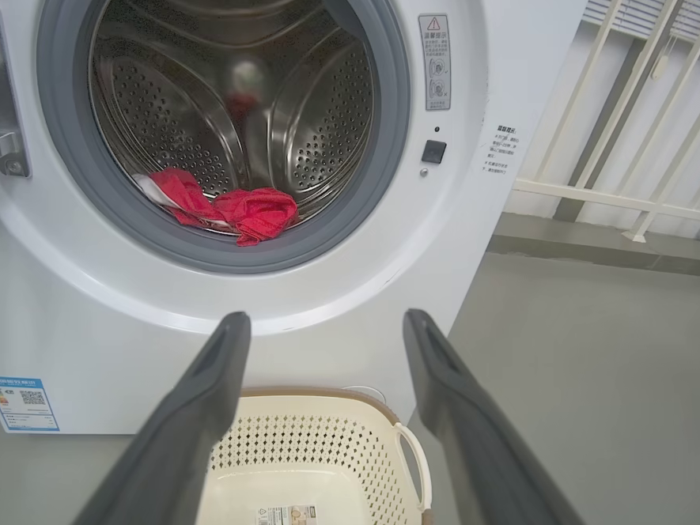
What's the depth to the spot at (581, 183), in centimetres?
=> 146.0 centimetres
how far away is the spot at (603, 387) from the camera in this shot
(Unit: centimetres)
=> 85.3 centimetres
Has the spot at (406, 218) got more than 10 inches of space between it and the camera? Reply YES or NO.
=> YES
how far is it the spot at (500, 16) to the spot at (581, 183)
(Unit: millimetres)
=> 1341 millimetres
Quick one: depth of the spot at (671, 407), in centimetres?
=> 83.8 centimetres
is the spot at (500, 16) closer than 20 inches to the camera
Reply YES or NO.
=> YES
